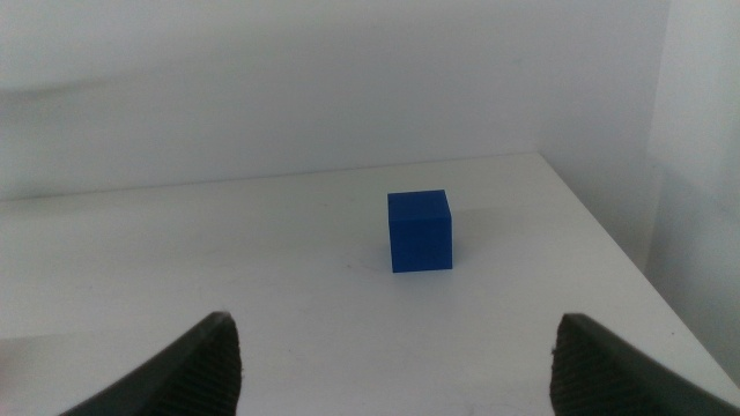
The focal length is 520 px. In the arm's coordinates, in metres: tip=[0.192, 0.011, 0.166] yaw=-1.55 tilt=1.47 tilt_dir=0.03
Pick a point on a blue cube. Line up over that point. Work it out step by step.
Blue cube: at (420, 217)
Where the gripper would land: below the image
Offset right in the image ≈ 0.027 m
Offset up in the image ≈ 0.287 m
Image right, in the arm's axes = (cos(yaw), sin(yaw)) = (cos(-1.55), sin(-1.55)) = (0.021, -1.000)
Image up, in the arm's axes = (-sin(yaw), cos(yaw)) = (1.000, 0.021)
Move = offset right * image right + offset up * image up = 0.027 * (0.021, -1.000) + 0.287 * (1.000, 0.021) = (0.288, -0.021) m
Target = tip + move = (0.192, 0.011) + (0.288, -0.021) = (0.480, -0.010) m
Length of the move = sqrt(0.288^2 + (-0.021)^2) = 0.289 m
Already lined up (within 0.02 m)? 0.289 >= 0.02, so no
